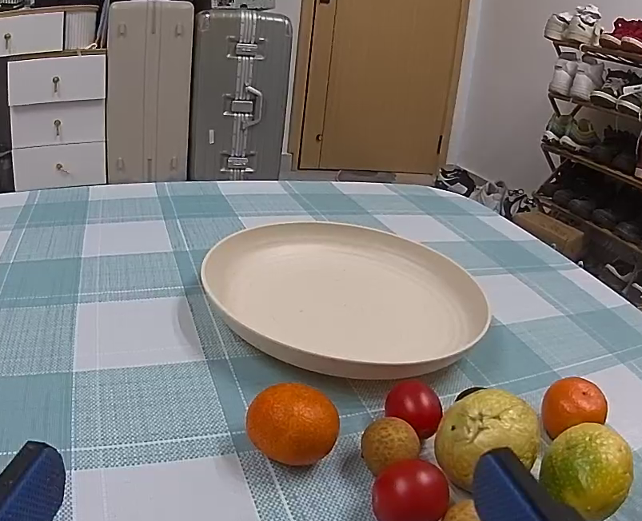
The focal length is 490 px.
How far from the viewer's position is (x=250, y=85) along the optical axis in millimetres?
1651

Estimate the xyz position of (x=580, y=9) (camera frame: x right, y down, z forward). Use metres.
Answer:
(1.002, -0.965, 1.505)

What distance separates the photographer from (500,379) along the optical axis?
0.962ft

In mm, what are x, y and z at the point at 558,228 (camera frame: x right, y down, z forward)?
(844, -125, 1602)

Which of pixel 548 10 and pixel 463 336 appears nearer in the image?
pixel 463 336

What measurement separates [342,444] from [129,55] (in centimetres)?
159.7

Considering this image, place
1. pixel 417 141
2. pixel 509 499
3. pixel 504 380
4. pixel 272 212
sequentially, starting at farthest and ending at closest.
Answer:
pixel 417 141
pixel 272 212
pixel 504 380
pixel 509 499

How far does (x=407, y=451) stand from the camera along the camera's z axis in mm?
198

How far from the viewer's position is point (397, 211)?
566mm

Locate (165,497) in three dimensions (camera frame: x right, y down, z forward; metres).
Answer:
(-0.063, 0.098, 0.180)

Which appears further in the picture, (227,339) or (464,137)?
(464,137)

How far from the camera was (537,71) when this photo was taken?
204.9cm

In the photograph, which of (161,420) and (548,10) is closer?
(161,420)

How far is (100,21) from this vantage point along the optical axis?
4.697ft

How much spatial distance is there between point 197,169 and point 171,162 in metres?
0.100

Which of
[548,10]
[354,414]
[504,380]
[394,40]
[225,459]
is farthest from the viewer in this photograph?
[394,40]

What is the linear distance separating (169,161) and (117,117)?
25.5 cm

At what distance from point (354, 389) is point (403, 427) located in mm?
64

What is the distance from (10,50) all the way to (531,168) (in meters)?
2.200

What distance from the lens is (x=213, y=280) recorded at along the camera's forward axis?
1.034ft

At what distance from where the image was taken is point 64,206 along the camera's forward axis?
46.2 centimetres

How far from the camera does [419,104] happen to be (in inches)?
98.80

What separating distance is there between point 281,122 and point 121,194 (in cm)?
133.1
